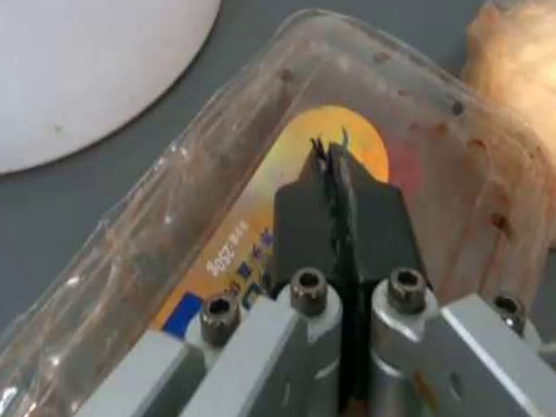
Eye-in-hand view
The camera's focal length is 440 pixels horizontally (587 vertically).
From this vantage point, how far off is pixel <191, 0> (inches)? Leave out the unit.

7.6

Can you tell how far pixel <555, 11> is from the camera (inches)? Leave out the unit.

5.7

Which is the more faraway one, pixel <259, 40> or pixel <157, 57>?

pixel <259, 40>

